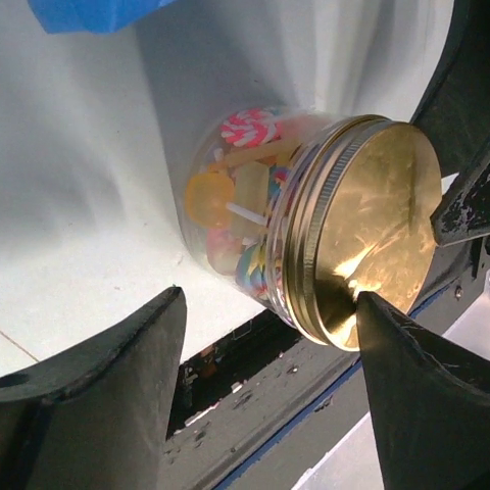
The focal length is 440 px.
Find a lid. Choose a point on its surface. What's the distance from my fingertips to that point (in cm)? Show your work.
Where the fingertips would meet: at (268, 298), depth ~ 14.9 cm
Lid: at (360, 244), depth ~ 14.5 cm
Forward = object depth - fingertip depth = 14.5 - 14.9 = -0.4 cm
Right of the fingertips ~ 3.0 cm
Down from the fingertips ~ -1.8 cm
Distance = sqrt(forward**2 + right**2 + down**2) = sqrt((-0.4)**2 + 3.0**2 + (-1.8)**2) = 3.5 cm
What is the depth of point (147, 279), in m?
0.175
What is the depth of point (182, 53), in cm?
15.5
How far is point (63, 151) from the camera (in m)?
0.138
